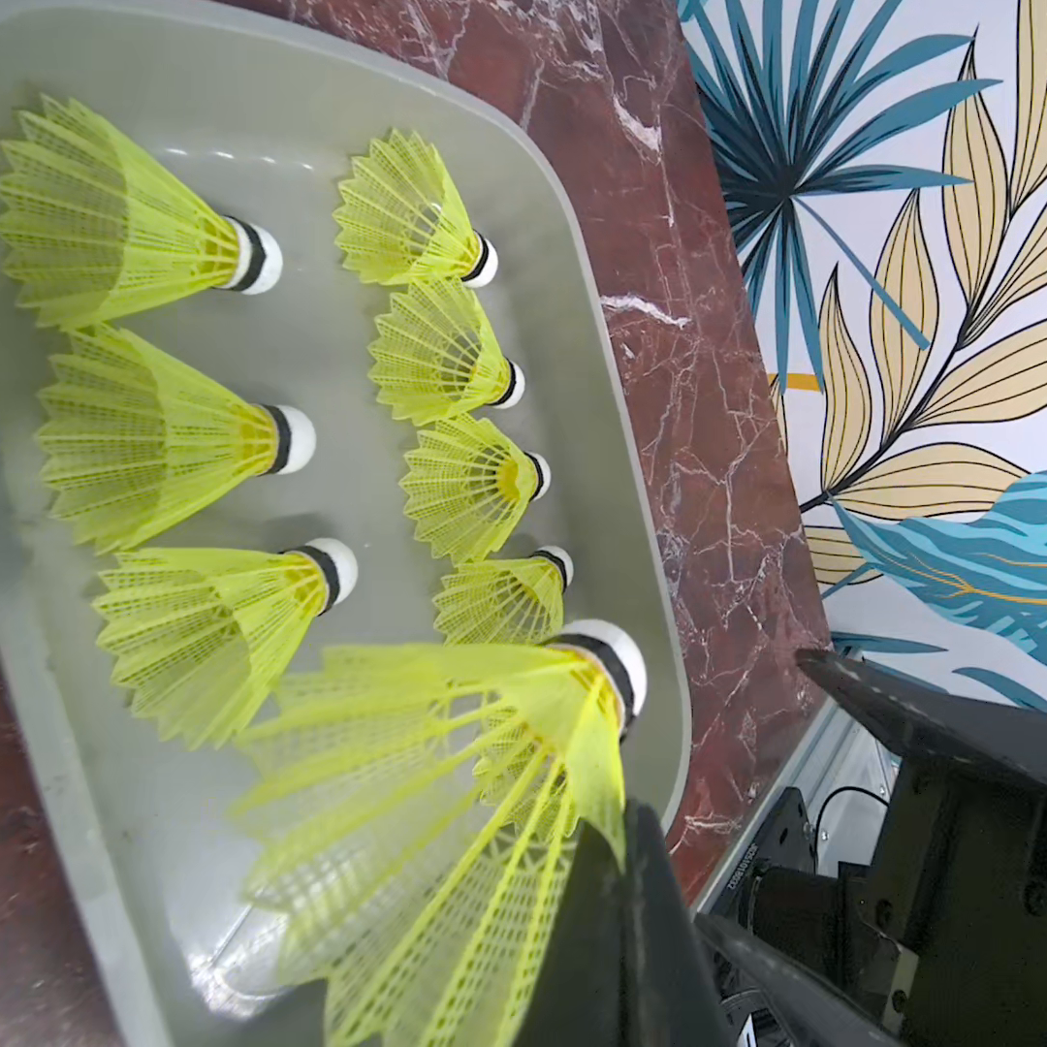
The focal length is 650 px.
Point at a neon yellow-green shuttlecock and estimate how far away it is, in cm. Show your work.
Position in the image: (111, 237)
Opposite edges: (58, 326), (166, 171)
Span in pixels = √((166 − 58)² + (326 − 171)²) = 189 px
Physical span ≈ 5.6 cm
Distance = focal length × physical span ÷ span in pixels = 650 × 5.6 ÷ 189 = 19.3 cm
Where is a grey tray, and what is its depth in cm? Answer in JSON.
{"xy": [247, 99], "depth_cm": 25.0}
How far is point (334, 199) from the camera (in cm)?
30.4
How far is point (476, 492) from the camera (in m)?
0.324
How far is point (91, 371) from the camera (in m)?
0.206
